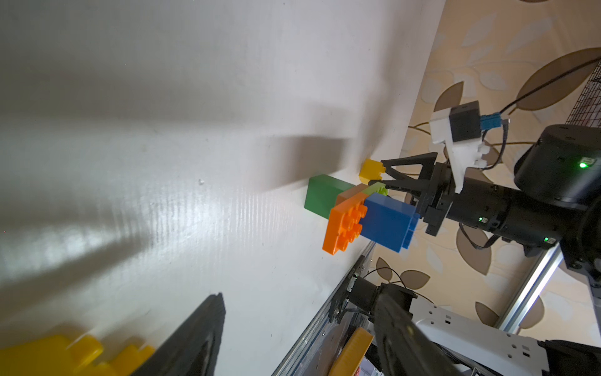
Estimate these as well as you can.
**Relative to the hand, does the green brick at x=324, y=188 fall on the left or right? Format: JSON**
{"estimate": "right"}

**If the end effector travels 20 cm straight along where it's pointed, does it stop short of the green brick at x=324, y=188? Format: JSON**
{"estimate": false}

